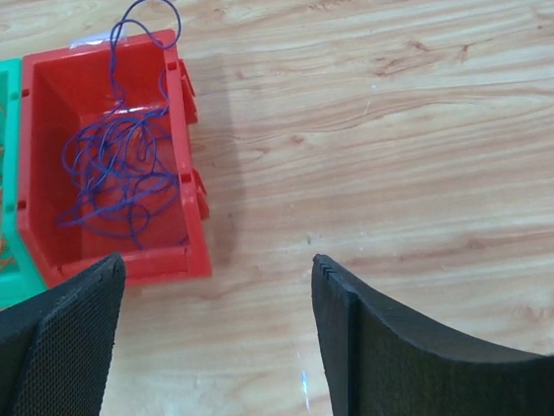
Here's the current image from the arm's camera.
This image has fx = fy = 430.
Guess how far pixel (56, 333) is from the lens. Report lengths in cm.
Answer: Roughly 8.6 cm.
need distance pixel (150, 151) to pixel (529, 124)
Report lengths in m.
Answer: About 0.316 m, straight-line.
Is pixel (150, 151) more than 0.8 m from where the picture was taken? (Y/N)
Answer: N
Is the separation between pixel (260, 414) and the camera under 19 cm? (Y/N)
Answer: N
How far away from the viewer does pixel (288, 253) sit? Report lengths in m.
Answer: 0.336 m.
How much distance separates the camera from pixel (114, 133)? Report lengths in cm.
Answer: Close to 36.4 cm.
